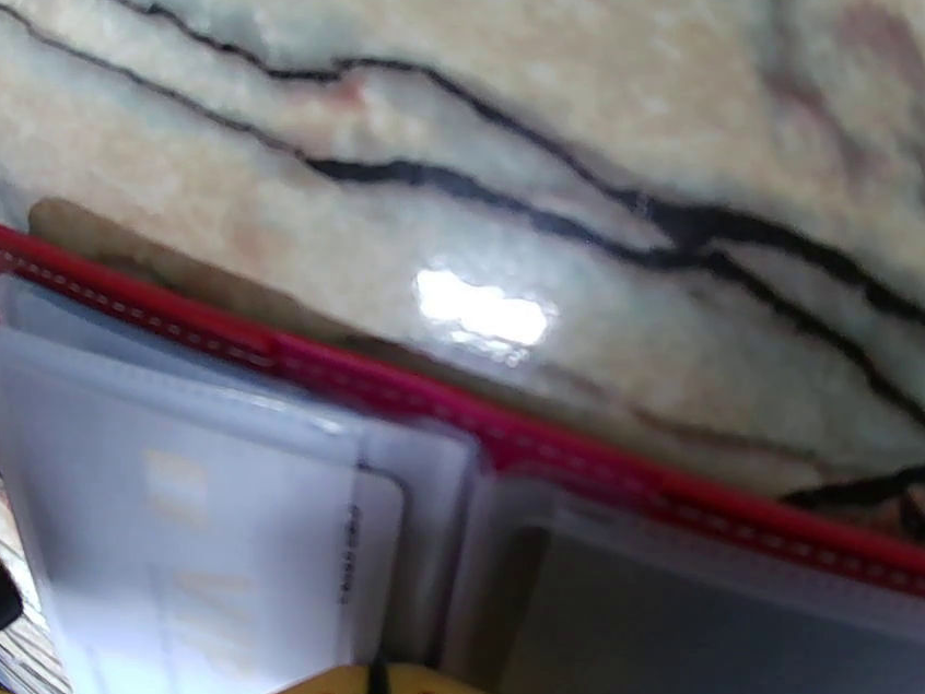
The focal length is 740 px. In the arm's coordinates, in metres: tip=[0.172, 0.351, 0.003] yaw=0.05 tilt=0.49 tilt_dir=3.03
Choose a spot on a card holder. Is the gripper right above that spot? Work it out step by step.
Card holder: at (863, 577)
Going straight down, the gripper lands at: (406, 627)
Error right in the picture ≈ 0.050 m
Error up in the picture ≈ 0.033 m
Picture right, in the arm's axes = (cos(yaw), sin(yaw)) = (cos(0.05), sin(0.05)) = (0.999, 0.050)
Picture up, in the arm's axes = (-sin(yaw), cos(yaw)) = (-0.050, 0.999)
Move = error right · picture right + error up · picture up = 0.050 · (0.999, 0.050) + 0.033 · (-0.050, 0.999) = (0.048, 0.035) m
Target = tip + move = (0.172, 0.351) + (0.048, 0.035) = (0.220, 0.386) m
Length of the move = √(0.048² + 0.035²) = 0.059 m
Lined up (within 0.02 m)? 0.059 ≥ 0.02, so no
